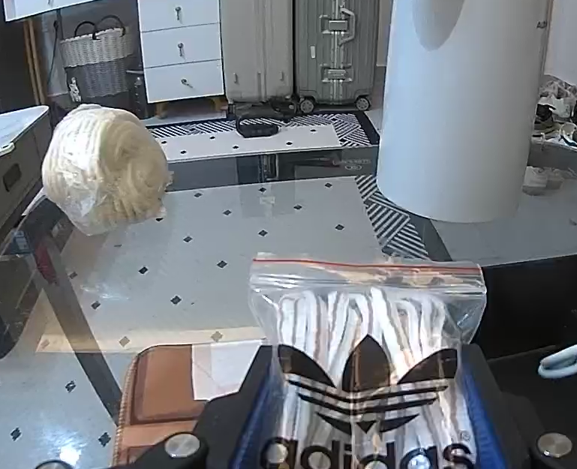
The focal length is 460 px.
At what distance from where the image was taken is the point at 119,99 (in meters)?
1.92

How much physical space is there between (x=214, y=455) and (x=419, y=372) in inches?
2.09

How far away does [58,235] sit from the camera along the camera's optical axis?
0.40 metres

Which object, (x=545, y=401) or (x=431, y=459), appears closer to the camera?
(x=431, y=459)

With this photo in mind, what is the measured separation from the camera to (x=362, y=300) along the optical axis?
0.13 meters

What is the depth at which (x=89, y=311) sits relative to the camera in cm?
31.1

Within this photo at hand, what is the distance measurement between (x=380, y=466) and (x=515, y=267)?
0.497 ft

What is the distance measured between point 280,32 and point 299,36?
7.9cm

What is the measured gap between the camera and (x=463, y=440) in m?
0.09

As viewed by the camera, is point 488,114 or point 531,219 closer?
point 488,114

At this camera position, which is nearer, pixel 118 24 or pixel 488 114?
pixel 488 114

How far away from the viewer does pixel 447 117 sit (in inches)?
13.57

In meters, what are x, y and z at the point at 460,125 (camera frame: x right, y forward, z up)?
(0.135, 0.344, 0.088)

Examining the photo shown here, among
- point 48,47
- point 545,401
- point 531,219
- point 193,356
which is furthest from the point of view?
point 48,47

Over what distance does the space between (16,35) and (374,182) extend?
6.929 ft

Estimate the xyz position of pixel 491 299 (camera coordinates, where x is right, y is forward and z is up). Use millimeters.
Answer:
(100, 212, -32)

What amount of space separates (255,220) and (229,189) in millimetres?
66

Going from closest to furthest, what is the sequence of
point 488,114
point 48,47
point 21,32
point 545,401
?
point 545,401
point 488,114
point 21,32
point 48,47

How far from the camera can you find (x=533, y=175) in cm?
46.1

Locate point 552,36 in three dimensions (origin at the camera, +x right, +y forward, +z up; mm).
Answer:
(1474, 2165, 1168)

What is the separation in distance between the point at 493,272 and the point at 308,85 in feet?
5.92

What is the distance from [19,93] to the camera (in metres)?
1.88

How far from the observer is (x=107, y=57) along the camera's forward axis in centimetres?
180.0
